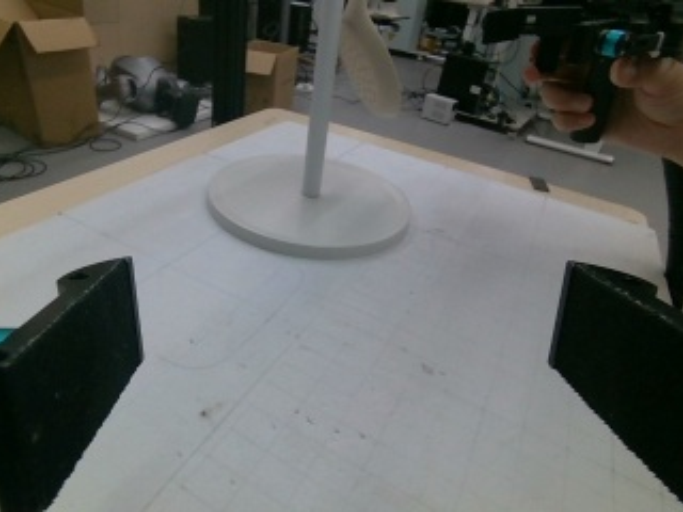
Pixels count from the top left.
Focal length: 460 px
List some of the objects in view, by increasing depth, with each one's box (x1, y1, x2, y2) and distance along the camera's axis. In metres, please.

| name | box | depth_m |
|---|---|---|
| white round-base stand | [207, 2, 410, 258] | 0.454 |
| brown cardboard box | [245, 41, 299, 113] | 2.378 |

